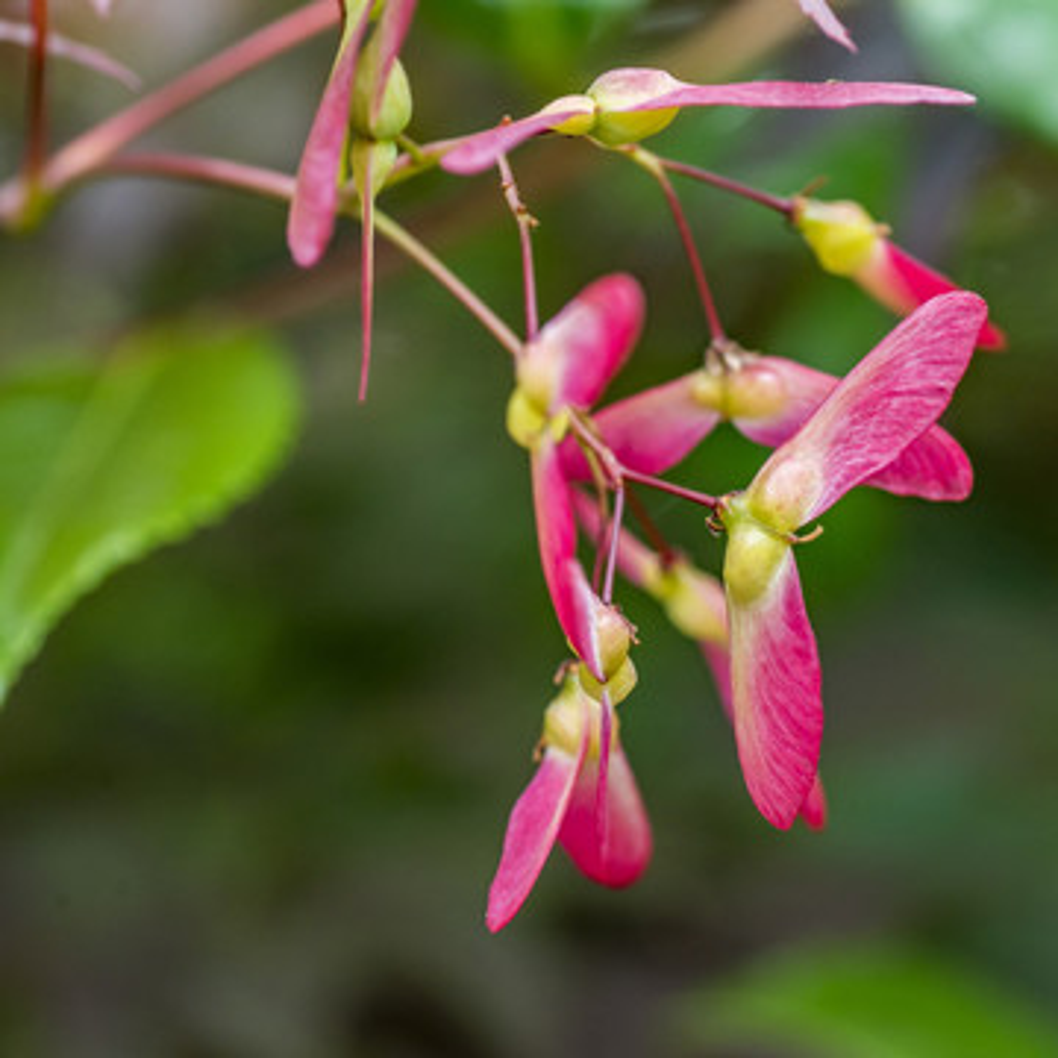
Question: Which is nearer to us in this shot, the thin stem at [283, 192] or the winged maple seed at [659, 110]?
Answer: winged maple seed

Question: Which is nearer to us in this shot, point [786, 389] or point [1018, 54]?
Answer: point [786, 389]

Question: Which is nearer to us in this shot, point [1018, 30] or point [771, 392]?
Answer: point [771, 392]

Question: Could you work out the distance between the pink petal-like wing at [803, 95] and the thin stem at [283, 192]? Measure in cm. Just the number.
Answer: 5

